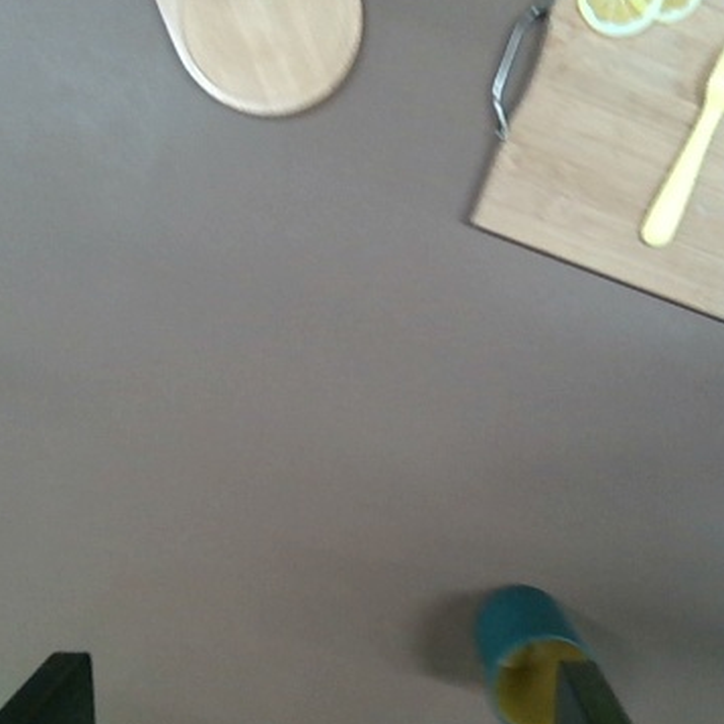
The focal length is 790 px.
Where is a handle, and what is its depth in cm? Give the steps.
Location: (664, 218)
Edges: (650, 243), (717, 111)
Span in pixels = sqrt((717 - 650)**2 + (243 - 111)**2) = 148 px
Physical span ~ 10.4 cm
Depth = focal length * physical span / span in pixels = 790 * 10.4 / 148 = 55.5 cm
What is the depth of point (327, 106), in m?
0.577
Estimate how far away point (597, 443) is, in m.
0.629
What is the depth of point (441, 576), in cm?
64.8
